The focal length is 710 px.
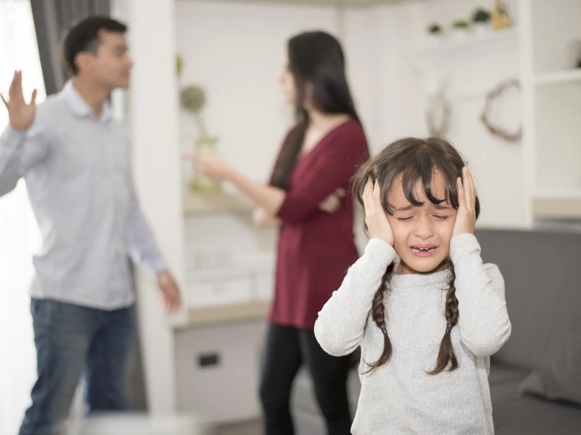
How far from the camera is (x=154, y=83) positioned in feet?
10.2

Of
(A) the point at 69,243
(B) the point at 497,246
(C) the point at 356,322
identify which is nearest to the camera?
(C) the point at 356,322

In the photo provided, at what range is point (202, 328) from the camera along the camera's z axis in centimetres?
359

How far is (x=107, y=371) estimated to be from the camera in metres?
2.23

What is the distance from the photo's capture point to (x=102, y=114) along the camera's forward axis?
7.33ft

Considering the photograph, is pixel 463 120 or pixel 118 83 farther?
pixel 463 120

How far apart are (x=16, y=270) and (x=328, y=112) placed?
1.45 meters

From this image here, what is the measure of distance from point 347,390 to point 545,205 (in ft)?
3.98

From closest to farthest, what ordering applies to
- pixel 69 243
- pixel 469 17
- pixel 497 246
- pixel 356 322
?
pixel 356 322 < pixel 69 243 < pixel 497 246 < pixel 469 17

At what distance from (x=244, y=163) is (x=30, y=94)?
1241 millimetres

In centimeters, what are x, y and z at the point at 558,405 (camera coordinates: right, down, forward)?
(78, 55, 207)

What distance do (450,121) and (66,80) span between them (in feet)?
6.29

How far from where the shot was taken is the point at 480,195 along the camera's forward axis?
3532 mm

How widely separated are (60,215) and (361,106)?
7.33 feet

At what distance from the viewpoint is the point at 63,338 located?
6.60 feet

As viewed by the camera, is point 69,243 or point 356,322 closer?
point 356,322

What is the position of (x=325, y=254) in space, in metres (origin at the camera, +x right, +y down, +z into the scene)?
(0.10, 0.11, 2.06)

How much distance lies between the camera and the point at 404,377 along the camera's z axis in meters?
1.31

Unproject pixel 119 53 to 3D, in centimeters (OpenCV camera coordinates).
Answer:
(-54, -52, 224)

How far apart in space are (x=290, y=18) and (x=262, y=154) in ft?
2.44

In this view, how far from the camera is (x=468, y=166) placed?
1.42m

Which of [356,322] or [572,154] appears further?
[572,154]

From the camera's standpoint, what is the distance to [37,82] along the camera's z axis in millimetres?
2840
